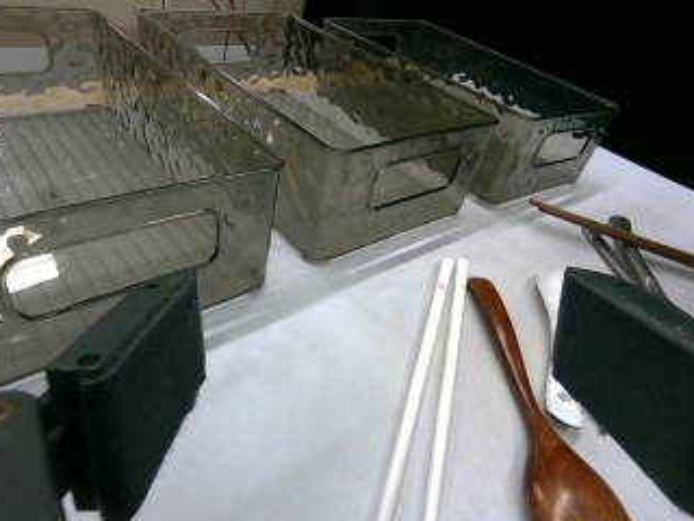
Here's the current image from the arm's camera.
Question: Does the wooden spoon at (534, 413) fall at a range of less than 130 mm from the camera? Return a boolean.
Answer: false

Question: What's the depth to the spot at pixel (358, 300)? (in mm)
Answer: 267 mm

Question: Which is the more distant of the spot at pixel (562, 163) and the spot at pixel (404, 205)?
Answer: the spot at pixel (562, 163)

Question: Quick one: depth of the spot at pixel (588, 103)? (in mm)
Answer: 438 mm

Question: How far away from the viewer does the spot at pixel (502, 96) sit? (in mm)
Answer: 508 mm

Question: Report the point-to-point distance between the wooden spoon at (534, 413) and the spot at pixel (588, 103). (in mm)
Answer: 340 mm

